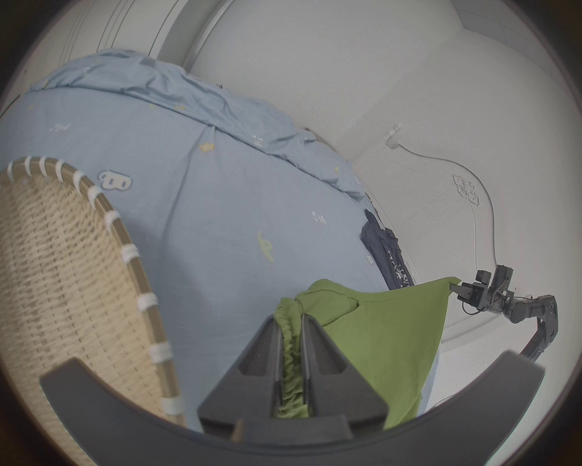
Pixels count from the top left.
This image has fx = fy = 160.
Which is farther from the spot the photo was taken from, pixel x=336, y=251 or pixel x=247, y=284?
pixel x=336, y=251
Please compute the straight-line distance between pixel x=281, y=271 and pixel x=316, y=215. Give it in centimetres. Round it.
around 22 cm
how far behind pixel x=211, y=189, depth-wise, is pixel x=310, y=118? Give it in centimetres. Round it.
around 105 cm
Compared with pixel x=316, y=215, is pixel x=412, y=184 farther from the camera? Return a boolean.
true
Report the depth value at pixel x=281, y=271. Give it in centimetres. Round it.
around 23 cm
